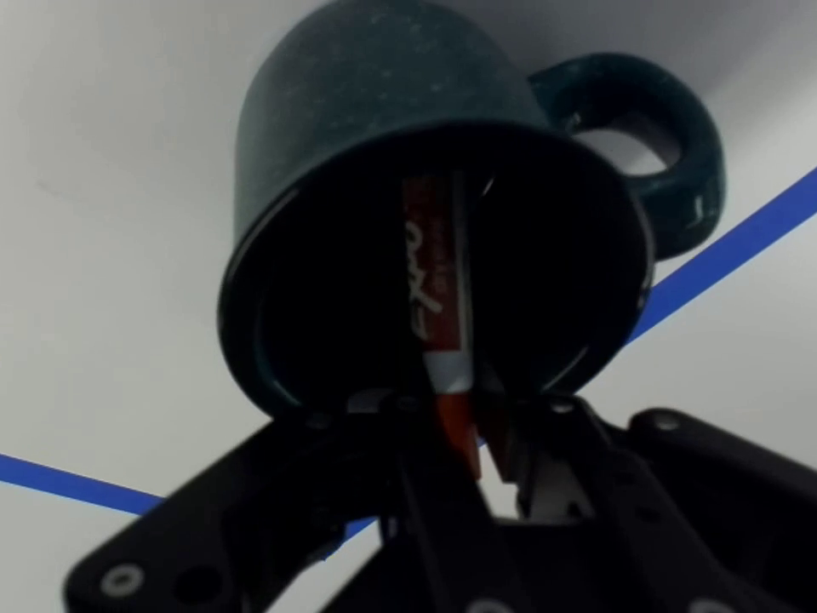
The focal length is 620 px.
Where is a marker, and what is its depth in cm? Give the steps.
Location: (440, 290)
Endpoints: (412, 328), (472, 324)
Span in pixels = √((472 − 412)² + (328 − 324)²) = 60 px
True span ≈ 1.5 cm
Depth = focal length × true span / span in pixels = 620 × 1.5 / 60 = 15.5 cm
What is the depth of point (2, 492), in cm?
33.8
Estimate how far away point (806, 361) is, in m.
0.34
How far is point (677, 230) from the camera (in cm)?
16.1
